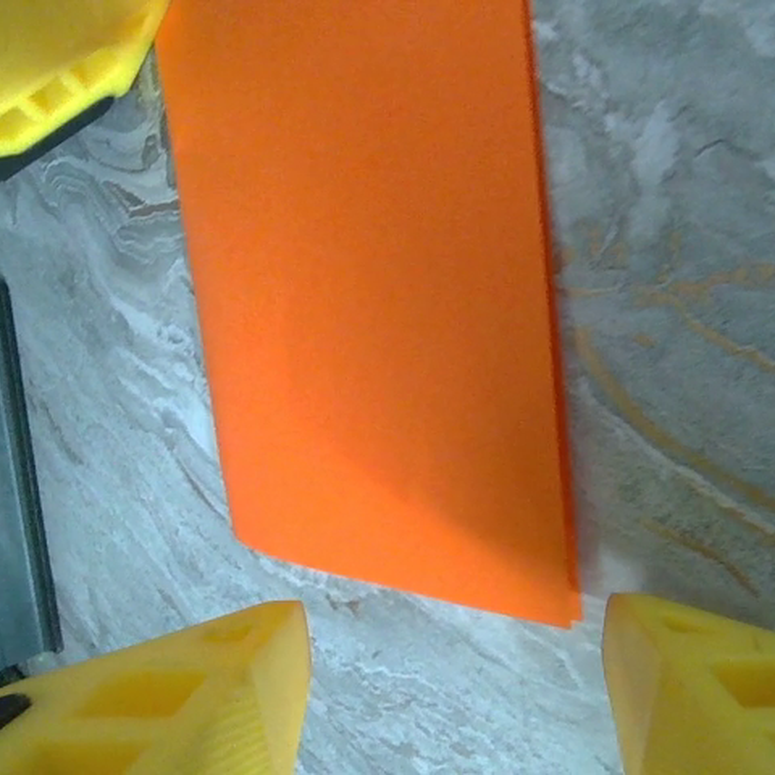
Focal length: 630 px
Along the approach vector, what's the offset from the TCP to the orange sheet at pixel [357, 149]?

49 millimeters.

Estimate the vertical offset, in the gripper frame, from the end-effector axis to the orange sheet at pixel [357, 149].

Up: 63 millimeters.

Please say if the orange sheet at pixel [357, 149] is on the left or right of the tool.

Left.

